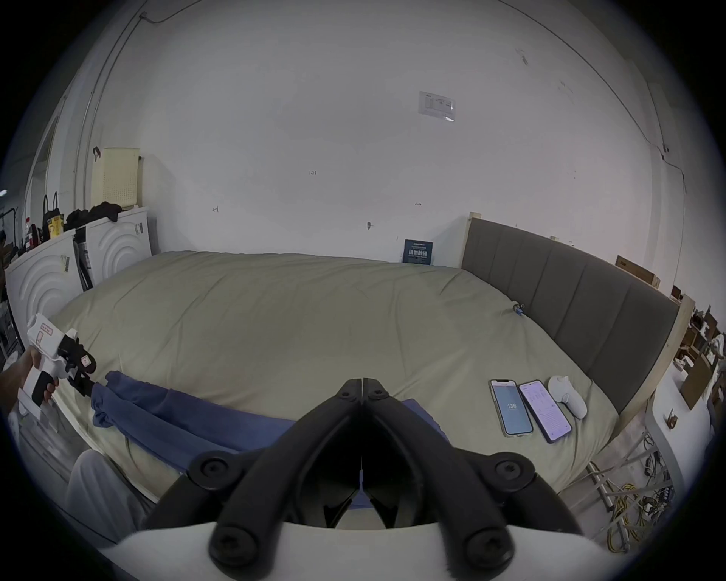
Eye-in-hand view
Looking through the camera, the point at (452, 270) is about 109 centimetres away.
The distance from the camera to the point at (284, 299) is 65 centimetres.
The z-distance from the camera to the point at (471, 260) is 108 centimetres.
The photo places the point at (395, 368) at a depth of 43 centimetres.
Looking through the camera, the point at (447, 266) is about 131 centimetres away.
